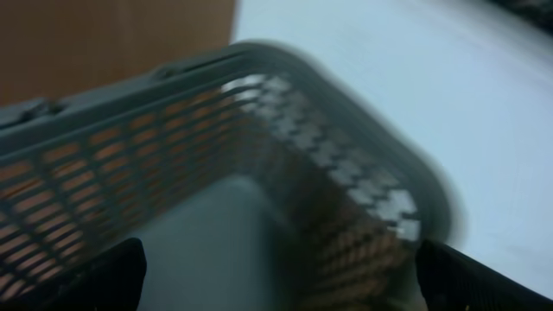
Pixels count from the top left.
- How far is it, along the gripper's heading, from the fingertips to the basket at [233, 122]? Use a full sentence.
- The axial distance from the jaws to the basket at [233, 122] is 30.7 centimetres.
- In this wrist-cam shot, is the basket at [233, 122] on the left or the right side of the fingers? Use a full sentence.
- Aligning the TCP with the basket at [233, 122] requires a shift to the left.
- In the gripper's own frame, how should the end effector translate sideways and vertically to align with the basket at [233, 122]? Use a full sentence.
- To line the gripper up with the basket at [233, 122] in its own frame, it should move 6.3 centimetres left and 5.9 centimetres down.
